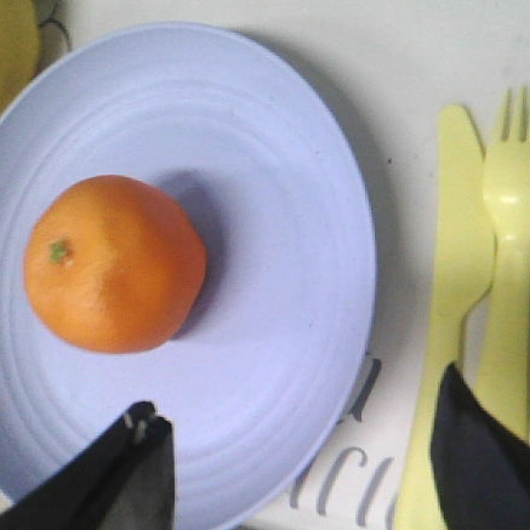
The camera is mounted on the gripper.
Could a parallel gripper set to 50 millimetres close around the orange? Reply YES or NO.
NO
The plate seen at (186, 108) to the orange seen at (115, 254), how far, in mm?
103 millimetres
